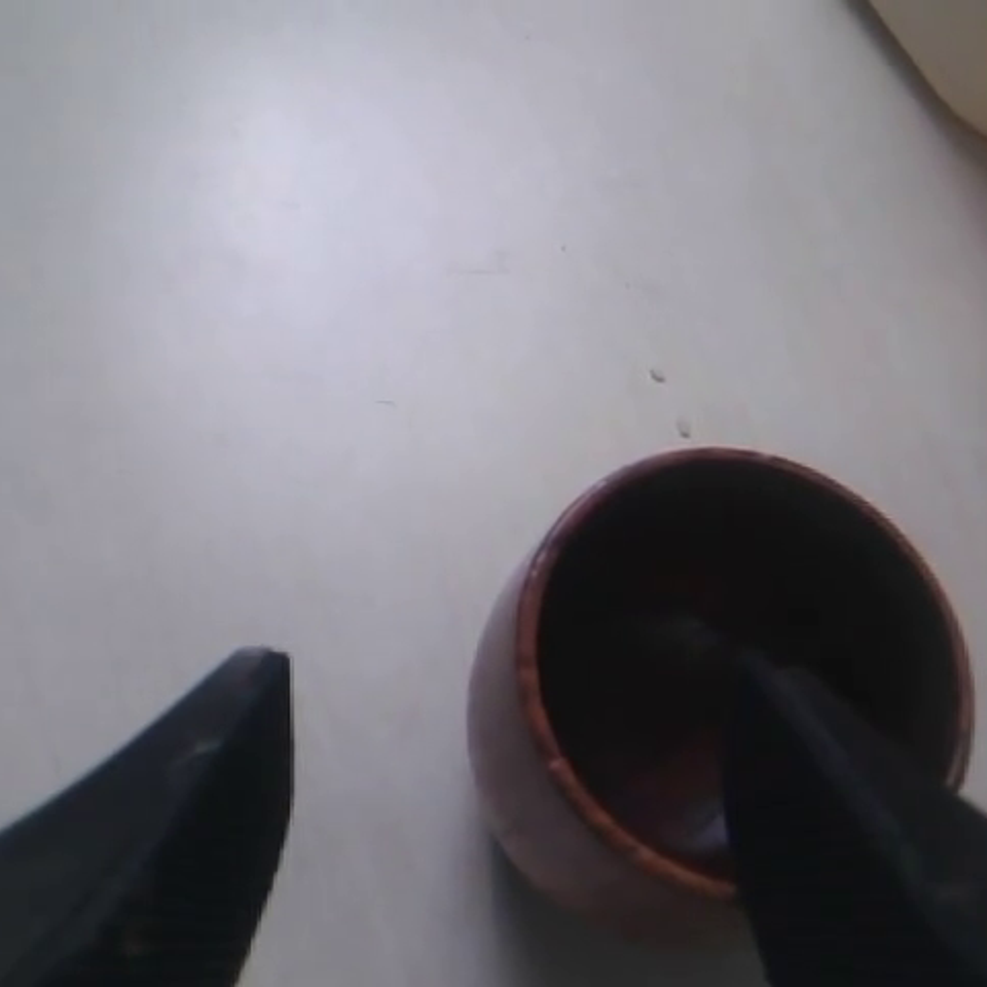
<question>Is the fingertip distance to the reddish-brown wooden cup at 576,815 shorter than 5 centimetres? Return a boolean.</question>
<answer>True</answer>
